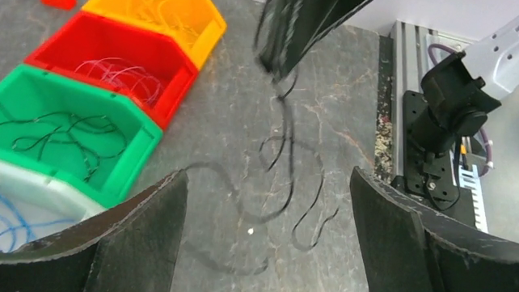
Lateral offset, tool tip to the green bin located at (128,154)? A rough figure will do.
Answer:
17 cm left
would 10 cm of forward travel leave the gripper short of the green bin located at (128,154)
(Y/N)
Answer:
Y
